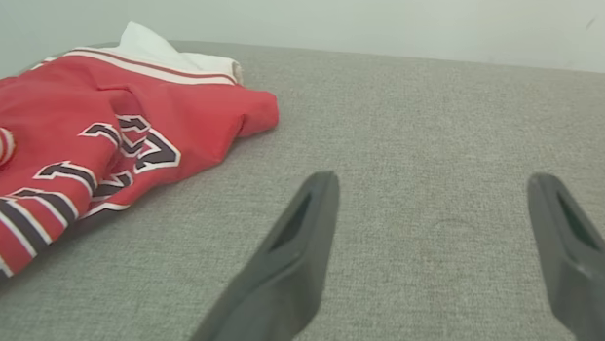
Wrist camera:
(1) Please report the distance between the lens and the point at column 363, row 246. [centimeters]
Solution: 22.6 cm.
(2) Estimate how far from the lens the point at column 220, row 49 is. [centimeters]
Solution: 46.6 cm.
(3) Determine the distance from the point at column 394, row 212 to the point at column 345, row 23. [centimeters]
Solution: 41.5 cm.
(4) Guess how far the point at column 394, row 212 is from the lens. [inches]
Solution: 9.5 in.
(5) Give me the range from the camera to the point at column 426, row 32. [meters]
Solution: 0.581 m.
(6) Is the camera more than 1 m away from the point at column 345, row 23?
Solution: No.
